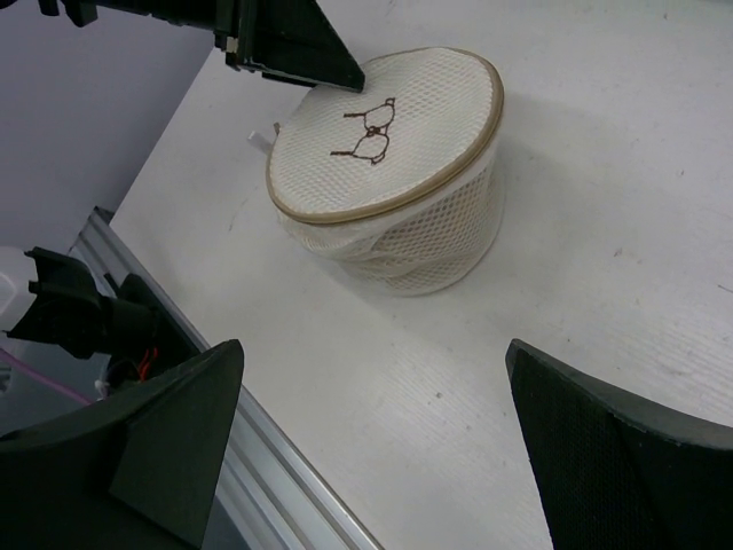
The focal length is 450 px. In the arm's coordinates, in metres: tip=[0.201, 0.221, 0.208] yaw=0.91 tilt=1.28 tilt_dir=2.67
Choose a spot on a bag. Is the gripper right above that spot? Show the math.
Bag: pixel (389, 149)
Going straight down, the gripper lands at: (523, 391)
Offset right in the picture: about -0.036 m
Offset up in the picture: about 0.136 m
Picture right, in the arm's axes = (cos(yaw), sin(yaw)) = (cos(0.91), sin(0.91)) = (0.614, 0.790)
Picture up, in the arm's axes = (-sin(yaw), cos(yaw)) = (-0.790, 0.614)
Move = offset right * picture right + offset up * picture up = -0.036 * (0.614, 0.790) + 0.136 * (-0.790, 0.614) = (-0.130, 0.055) m
Goal = tip + move = (0.201, 0.221) + (-0.130, 0.055) = (0.071, 0.276) m
Length of the move = sqrt((-0.130)^2 + 0.055^2) = 0.141 m
Lined up (within 0.02 m)? 0.141 >= 0.02, so no
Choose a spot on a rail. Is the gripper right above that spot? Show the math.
Rail: pixel (286, 504)
Going straight down, the gripper lands at: (523, 391)
Offset right in the picture: about -0.206 m
Offset up in the picture: about -0.083 m
Picture right, in the arm's axes = (cos(yaw), sin(yaw)) = (cos(0.91), sin(0.91)) = (0.614, 0.790)
Picture up, in the arm's axes = (-sin(yaw), cos(yaw)) = (-0.790, 0.614)
Move = offset right * picture right + offset up * picture up = -0.206 * (0.614, 0.790) + (-0.083) * (-0.790, 0.614) = (-0.061, -0.214) m
Goal = tip + move = (0.201, 0.221) + (-0.061, -0.214) = (0.140, 0.007) m
Length of the move = sqrt((-0.061)^2 + (-0.214)^2) = 0.223 m
Lined up (within 0.02 m)? 0.223 >= 0.02, so no
